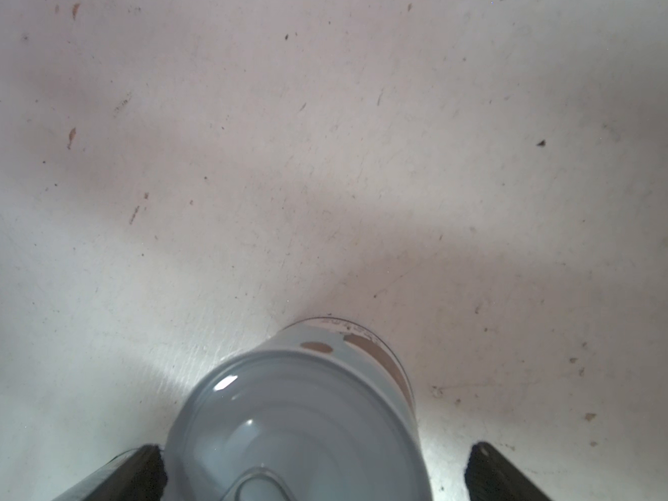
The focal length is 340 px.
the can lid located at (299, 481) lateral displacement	3 mm to the left
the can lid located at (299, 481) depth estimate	95 mm
